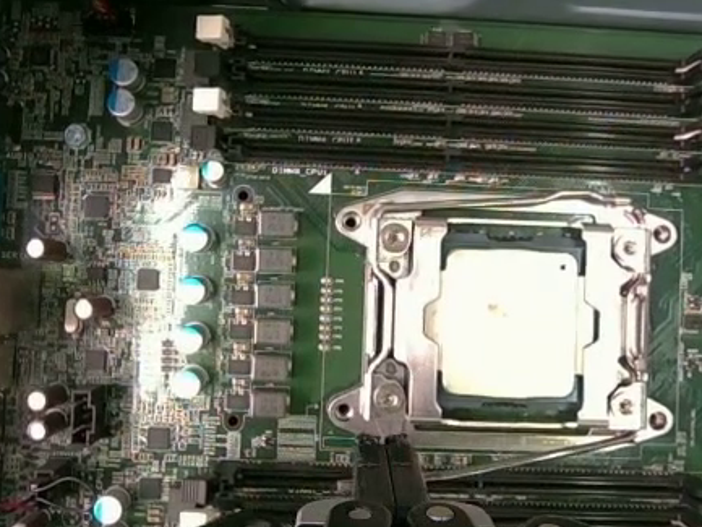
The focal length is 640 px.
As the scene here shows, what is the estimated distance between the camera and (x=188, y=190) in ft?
0.632

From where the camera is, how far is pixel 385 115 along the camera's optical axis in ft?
0.635

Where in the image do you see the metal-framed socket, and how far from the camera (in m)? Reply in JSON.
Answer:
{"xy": [631, 321], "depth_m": 0.190}

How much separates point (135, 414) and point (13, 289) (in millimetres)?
50

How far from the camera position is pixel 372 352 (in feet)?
0.623

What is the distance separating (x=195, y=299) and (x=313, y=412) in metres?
0.049

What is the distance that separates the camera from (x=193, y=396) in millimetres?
184

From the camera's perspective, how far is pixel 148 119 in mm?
193

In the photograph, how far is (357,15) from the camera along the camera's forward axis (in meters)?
0.195

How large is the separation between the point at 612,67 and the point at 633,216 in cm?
4.6

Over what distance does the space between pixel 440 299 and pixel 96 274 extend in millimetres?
102

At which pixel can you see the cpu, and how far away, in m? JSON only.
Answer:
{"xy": [514, 326], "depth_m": 0.187}

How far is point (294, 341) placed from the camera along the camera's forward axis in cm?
19.3

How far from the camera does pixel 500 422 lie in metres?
0.190

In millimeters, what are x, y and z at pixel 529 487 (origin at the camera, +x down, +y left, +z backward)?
(67, -53, -191)

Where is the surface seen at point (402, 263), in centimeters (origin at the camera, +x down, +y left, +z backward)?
(0.0, -1.5, -19.0)
